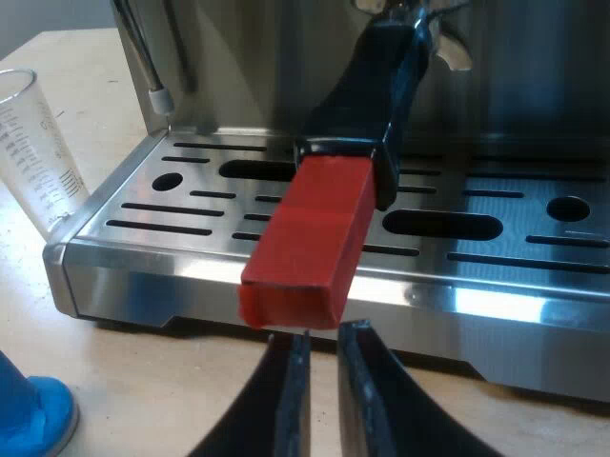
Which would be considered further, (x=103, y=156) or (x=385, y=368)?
(x=103, y=156)

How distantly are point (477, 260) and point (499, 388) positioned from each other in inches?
2.49

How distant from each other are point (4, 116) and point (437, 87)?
0.250 m

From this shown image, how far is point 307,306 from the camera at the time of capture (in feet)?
0.413

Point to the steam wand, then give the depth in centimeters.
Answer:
[143, 57], 34.8 centimeters

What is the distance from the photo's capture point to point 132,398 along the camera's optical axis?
12.07 inches

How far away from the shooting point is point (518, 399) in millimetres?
270

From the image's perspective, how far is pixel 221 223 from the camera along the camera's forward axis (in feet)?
1.024

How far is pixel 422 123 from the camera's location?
33.4 centimetres

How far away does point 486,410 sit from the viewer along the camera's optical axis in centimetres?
26.8

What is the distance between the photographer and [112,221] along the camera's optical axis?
0.331 meters

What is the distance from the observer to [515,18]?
284 mm

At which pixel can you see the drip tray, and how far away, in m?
(457, 286), 0.252 m

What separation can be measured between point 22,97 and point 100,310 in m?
0.136

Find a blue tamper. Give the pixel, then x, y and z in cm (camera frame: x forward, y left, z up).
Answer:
(29, 419), at (28.2, 13.6, -8.7)

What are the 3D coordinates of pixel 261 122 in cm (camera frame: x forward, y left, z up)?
(37.2, 3.3, 7.5)

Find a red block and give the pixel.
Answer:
(310, 238)

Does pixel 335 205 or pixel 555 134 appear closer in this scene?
pixel 335 205

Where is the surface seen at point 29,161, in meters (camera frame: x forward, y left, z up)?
(0.368, 0.178, 0.049)

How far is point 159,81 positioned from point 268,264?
0.265 meters

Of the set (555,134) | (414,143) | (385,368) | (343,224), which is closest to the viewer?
(385,368)

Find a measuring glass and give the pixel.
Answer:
(33, 143)
